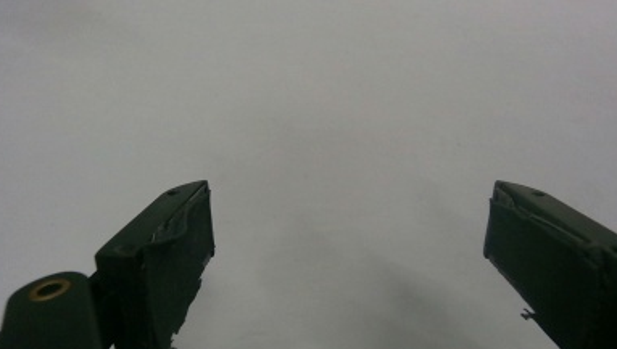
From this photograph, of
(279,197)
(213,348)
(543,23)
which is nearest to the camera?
(213,348)

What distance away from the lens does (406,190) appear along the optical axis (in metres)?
0.15

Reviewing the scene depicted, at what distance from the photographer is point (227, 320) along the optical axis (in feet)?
0.38

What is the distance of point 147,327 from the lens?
2.57 inches

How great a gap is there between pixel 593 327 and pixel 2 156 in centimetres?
19.8

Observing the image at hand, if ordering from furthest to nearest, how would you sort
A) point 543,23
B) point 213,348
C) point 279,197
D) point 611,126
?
1. point 543,23
2. point 611,126
3. point 279,197
4. point 213,348

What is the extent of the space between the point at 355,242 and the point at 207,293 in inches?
2.20

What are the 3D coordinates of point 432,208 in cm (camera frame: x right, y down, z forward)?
(5.1, 1.4, 14.2)

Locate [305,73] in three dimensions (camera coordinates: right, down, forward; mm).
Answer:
(-2, -53, 182)

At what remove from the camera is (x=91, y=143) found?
0.15 m

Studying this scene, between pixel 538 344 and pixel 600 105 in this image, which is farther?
pixel 600 105

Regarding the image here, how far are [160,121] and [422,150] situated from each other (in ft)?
0.39

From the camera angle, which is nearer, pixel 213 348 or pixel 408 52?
pixel 213 348

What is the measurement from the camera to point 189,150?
0.15 m

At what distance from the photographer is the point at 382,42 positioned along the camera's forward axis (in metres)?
0.20

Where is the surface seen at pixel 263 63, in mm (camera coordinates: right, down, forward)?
(-23, -58, 185)

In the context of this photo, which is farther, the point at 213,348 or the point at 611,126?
the point at 611,126

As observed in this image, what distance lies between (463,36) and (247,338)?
0.663ft

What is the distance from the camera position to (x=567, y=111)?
0.18m

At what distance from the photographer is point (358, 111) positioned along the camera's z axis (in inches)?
6.66

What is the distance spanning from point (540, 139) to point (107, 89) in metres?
0.21

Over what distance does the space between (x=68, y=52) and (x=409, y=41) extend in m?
0.18

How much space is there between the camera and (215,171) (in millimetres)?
146
